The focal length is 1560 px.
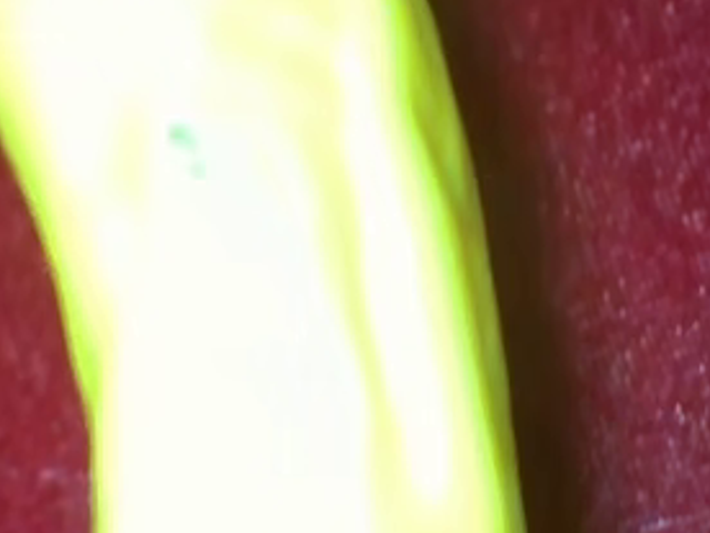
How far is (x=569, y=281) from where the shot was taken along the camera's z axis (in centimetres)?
12.1

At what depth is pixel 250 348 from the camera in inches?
3.84

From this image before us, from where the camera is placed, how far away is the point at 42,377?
0.429 ft

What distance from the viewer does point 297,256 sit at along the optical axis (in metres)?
0.098

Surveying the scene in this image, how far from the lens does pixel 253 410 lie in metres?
0.097

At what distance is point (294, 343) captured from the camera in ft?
0.319

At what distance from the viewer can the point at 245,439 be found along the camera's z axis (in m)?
0.096

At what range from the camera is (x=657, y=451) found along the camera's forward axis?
11.9 centimetres

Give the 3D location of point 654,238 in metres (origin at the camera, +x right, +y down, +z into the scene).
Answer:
(0.023, -0.002, 0.122)

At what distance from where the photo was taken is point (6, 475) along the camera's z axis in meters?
0.129
